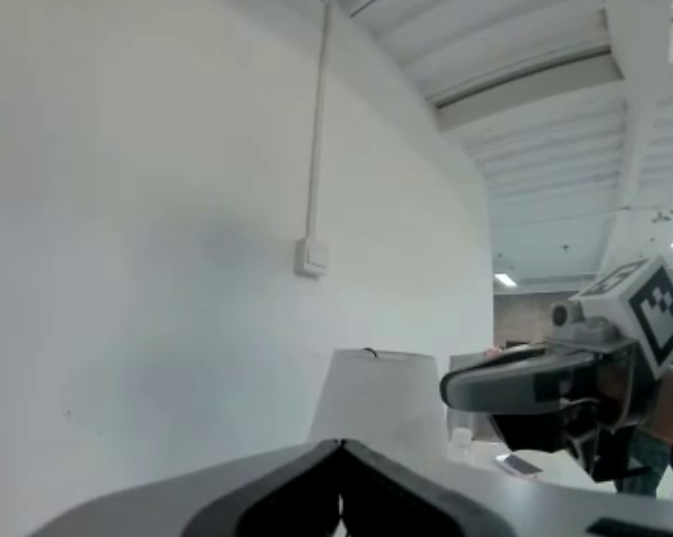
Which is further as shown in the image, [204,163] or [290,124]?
[290,124]

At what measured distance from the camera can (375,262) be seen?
0.98m

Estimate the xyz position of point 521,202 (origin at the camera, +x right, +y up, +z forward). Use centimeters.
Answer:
(205.8, 78.6, 280.6)

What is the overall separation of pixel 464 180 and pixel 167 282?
1.93m

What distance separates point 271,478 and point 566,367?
6.92 inches

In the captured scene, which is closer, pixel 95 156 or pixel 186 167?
pixel 95 156

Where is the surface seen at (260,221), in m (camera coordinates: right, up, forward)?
(-0.183, 0.116, 0.667)

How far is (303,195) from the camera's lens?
2.552 ft

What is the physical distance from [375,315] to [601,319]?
79.9cm

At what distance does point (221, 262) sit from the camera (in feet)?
1.91

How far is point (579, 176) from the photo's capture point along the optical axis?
217.7cm

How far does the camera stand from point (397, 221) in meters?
1.12

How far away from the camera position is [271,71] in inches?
29.30

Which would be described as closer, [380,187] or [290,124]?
[290,124]

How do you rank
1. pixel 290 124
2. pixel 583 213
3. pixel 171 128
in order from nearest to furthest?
pixel 171 128
pixel 290 124
pixel 583 213

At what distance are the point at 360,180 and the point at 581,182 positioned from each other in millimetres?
2702

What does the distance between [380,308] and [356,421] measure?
69.1 centimetres

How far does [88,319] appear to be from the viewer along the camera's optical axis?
383 millimetres

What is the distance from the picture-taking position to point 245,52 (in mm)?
685

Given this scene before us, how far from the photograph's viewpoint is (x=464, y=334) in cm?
153.9

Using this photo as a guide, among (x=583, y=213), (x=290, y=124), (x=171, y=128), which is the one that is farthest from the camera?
(x=583, y=213)

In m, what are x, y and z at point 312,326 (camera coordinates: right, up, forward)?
(-0.065, -0.157, 0.738)

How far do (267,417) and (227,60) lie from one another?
3.012 ft
